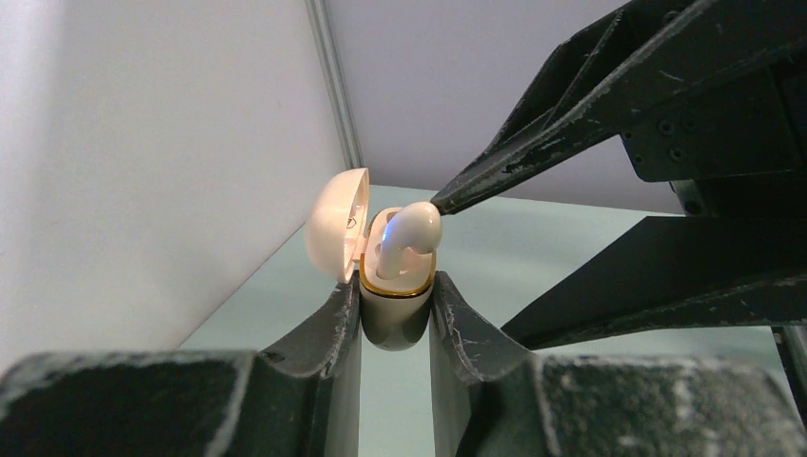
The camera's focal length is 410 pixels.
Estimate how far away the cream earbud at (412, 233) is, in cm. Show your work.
True size: about 2.1 cm
Endpoints: (378, 257), (439, 215)
Size in pixels = sqrt((439 - 378)^2 + (257 - 215)^2) = 74 px
Distance from the camera = focal length * true size / size in pixels = 410 * 2.1 / 74 = 11.6 cm
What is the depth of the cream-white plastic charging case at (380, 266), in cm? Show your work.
True size: about 5.3 cm
Endpoints: (323, 189), (425, 327)
Size in pixels = sqrt((425 - 323)^2 + (327 - 189)^2) = 172 px
Distance from the camera = focal length * true size / size in pixels = 410 * 5.3 / 172 = 12.6 cm
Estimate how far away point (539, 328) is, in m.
0.126
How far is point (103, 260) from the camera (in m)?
0.484
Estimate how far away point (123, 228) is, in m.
0.501
